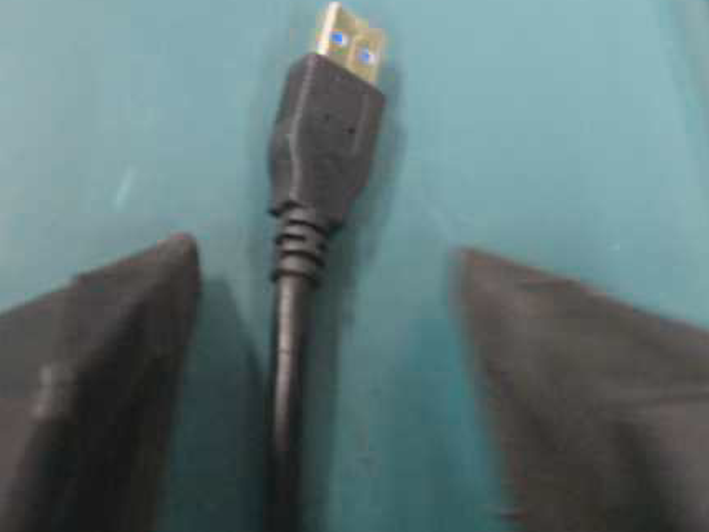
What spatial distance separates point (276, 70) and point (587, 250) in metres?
0.058

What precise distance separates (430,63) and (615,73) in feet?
0.111

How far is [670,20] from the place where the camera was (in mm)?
198

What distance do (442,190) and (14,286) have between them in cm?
6.8

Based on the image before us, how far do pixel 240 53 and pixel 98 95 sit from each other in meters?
0.025

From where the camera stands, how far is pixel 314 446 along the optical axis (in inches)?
6.60

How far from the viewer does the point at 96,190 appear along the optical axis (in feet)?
0.533

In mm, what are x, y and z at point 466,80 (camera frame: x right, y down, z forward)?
(19, -32, 183)

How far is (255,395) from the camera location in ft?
0.551

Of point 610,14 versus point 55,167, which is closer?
point 55,167

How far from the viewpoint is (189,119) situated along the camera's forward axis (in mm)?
170

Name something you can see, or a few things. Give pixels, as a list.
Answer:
- cable [286,380]

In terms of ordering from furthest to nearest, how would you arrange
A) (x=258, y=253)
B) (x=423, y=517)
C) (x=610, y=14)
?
(x=610, y=14) > (x=258, y=253) > (x=423, y=517)

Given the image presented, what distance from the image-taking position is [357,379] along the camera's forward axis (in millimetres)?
159

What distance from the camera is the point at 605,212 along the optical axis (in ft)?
0.583

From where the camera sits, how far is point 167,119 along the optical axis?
6.68 inches

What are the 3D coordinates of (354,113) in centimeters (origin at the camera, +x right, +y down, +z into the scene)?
(0.0, -2.5, 17.5)
